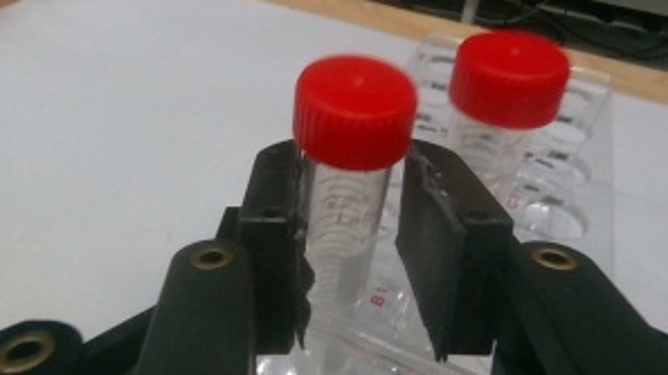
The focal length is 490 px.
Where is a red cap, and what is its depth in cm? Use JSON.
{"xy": [356, 97], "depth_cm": 7.0}
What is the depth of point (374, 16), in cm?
44.9
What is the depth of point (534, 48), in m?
0.092
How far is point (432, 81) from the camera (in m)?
0.196
